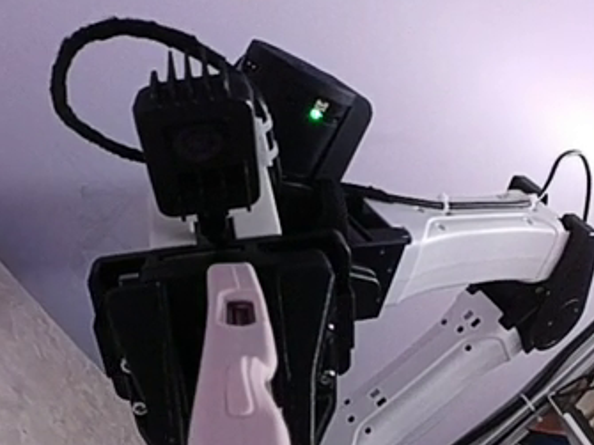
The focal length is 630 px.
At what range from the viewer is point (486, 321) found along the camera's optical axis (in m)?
0.549

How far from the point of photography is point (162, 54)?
0.677 metres

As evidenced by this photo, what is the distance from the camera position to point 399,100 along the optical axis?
72.5 cm

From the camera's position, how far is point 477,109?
2.431 ft

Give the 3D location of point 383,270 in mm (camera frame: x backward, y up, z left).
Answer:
(-363, -27, -51)

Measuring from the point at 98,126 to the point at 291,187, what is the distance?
44.5cm

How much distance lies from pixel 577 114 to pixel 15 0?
70.4 centimetres

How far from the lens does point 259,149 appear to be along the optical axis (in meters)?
0.200

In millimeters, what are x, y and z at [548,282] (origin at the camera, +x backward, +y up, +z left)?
(-497, -47, -212)

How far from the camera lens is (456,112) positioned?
73.7 centimetres

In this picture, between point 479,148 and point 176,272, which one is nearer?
point 176,272

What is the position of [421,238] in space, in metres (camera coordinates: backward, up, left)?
(-0.379, -0.009, -0.076)

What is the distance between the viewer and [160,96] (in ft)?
0.570

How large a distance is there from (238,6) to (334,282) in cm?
52.6

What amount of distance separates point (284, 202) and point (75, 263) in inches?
18.46

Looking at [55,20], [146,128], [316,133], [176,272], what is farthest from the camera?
[55,20]

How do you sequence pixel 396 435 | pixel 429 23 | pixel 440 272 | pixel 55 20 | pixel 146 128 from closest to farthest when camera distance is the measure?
1. pixel 146 128
2. pixel 440 272
3. pixel 396 435
4. pixel 55 20
5. pixel 429 23

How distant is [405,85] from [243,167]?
0.565m

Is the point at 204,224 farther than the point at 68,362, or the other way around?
the point at 68,362

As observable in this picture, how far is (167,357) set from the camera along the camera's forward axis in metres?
0.211

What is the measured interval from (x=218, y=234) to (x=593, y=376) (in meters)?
0.772

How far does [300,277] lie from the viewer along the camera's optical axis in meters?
0.223
